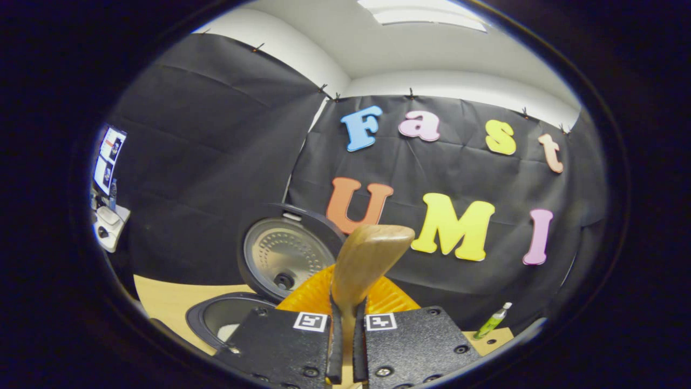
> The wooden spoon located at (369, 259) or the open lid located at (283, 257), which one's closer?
The wooden spoon
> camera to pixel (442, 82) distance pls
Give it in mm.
1253 mm
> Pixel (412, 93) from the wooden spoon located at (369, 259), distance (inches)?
47 in
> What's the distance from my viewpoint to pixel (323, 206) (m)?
0.86 m
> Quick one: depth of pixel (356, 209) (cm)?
80 cm
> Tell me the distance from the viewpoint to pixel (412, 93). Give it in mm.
846 mm
